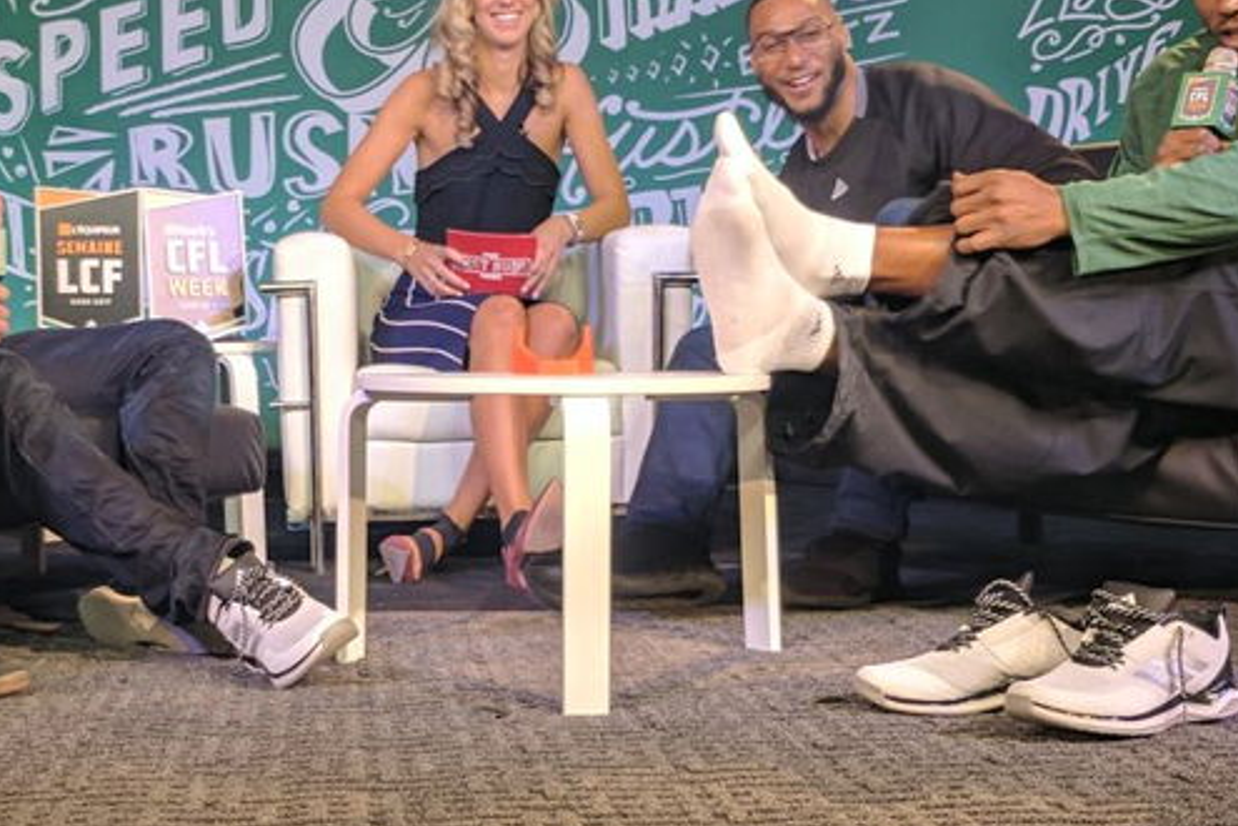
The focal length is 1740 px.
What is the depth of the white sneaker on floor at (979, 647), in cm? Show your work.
Endpoints: (903, 714), (1079, 600)
Real span ≈ 23.1 cm
Span in the image = √((1079 − 903)² + (714 − 600)²) = 210 px
Depth = focal length × real span ÷ span in the image = 1740 × 23.1 ÷ 210 = 191.4 cm
